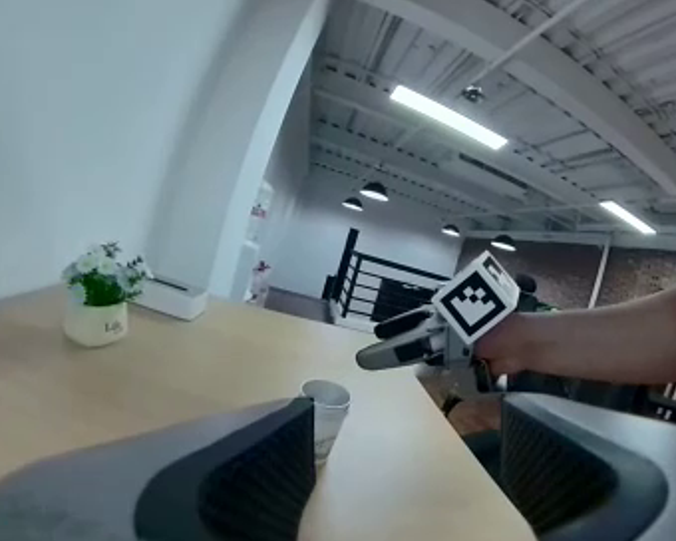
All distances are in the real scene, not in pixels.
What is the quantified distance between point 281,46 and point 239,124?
1.403ft

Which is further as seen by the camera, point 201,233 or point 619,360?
point 201,233

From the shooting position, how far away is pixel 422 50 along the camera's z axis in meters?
2.213

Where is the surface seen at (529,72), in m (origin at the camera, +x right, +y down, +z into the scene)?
(1.284, -1.364, 1.529)

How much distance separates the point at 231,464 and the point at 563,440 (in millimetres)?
92

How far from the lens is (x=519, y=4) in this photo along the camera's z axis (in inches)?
51.46

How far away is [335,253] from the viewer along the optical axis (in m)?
4.635

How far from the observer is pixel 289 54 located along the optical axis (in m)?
1.248

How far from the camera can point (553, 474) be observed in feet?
0.226

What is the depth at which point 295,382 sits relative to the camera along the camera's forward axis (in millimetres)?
631

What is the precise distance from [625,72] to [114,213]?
10.284 feet

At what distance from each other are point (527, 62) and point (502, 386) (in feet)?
7.233

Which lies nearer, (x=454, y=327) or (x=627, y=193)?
(x=454, y=327)

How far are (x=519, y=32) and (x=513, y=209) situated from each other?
3.544 m

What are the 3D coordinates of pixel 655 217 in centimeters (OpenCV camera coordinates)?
(448.8, -65.4, 281.5)

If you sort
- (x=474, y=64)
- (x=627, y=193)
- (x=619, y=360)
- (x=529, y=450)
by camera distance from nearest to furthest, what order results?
(x=529, y=450), (x=619, y=360), (x=474, y=64), (x=627, y=193)

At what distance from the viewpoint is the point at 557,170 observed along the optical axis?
324.2cm

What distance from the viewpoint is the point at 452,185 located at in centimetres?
439.6

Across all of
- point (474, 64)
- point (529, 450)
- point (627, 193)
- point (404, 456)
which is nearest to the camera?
point (529, 450)

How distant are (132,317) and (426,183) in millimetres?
4475

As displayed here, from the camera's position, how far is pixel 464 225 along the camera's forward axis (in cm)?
466.2

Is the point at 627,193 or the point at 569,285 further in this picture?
the point at 569,285

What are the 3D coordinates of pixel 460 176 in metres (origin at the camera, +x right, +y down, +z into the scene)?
(1.885, -1.472, 4.254)
